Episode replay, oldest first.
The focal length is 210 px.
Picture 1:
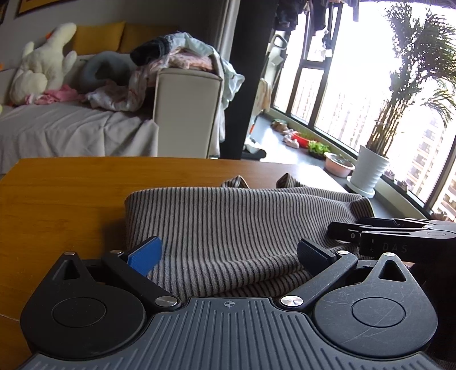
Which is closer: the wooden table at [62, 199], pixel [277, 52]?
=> Should be the wooden table at [62, 199].
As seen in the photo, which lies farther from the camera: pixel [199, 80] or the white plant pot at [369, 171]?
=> the white plant pot at [369, 171]
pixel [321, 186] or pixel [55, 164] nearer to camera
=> Pixel [55, 164] is closer to the camera.
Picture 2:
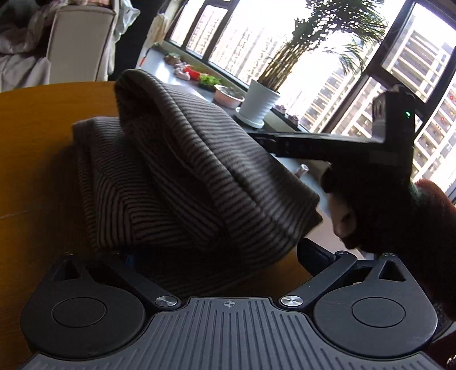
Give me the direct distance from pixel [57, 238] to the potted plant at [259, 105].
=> I get 1.923 m.
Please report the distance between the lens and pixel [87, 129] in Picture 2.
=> Pixel [87, 129] in Picture 2 sits about 0.154 m away.
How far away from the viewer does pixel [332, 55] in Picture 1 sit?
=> I'd say 2.227 m.
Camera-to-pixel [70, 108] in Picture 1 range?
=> That's 0.728 m.
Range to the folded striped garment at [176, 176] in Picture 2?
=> It's roughly 0.125 m from the lens.
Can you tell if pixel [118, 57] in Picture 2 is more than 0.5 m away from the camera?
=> yep
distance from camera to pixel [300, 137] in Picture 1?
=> Depth: 2.508 m.
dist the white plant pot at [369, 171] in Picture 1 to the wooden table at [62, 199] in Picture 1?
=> 1.940 m or so.
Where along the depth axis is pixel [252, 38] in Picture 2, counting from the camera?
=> The depth is 2.165 m.
